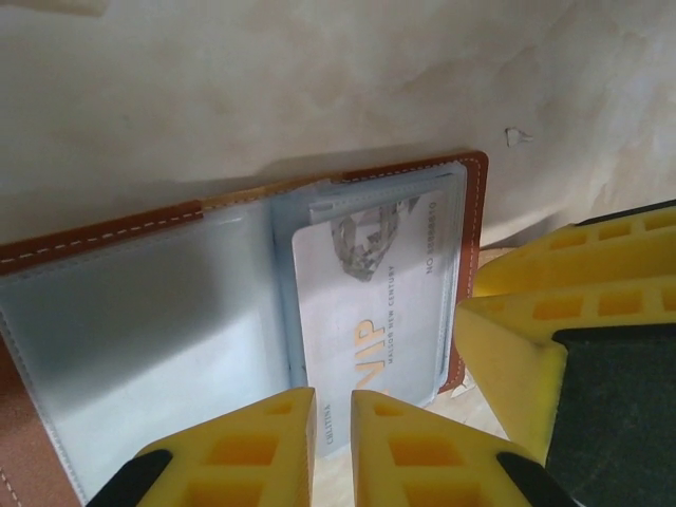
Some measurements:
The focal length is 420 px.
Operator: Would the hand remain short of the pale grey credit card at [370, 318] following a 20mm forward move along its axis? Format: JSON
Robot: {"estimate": true}
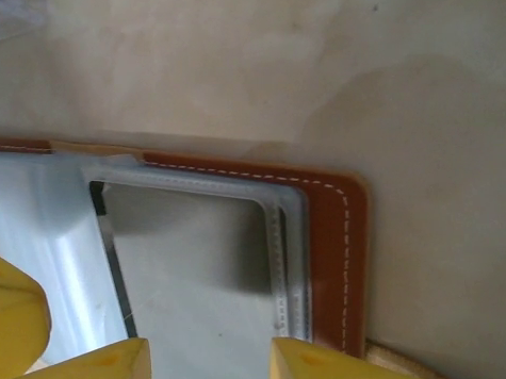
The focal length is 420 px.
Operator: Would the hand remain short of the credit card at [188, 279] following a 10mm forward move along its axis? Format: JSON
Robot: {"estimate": true}
